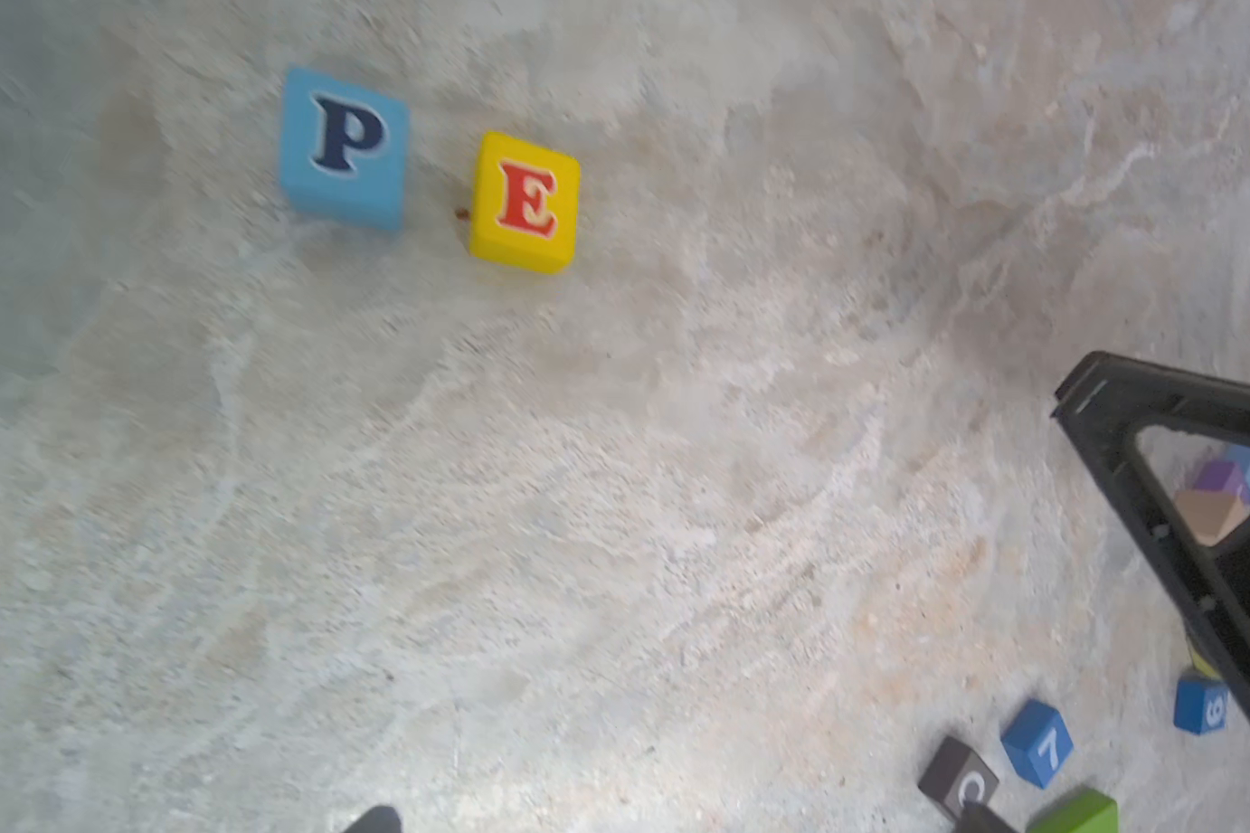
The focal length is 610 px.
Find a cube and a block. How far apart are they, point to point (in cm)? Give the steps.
Cube: pixel (1036, 740), depth ≈ 30.6 cm
Block: pixel (343, 126), depth ≈ 15.5 cm
Offset across the image ≈ 33.7 cm
Depth offset = 30.6 − 15.5 = 15.1 cm
Distance = √(offset across the image² + depth offset²) = √(33.7² + 15.1²) = 36.9 cm
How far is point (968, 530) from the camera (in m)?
0.293
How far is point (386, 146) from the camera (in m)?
0.160
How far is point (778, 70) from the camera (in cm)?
22.7
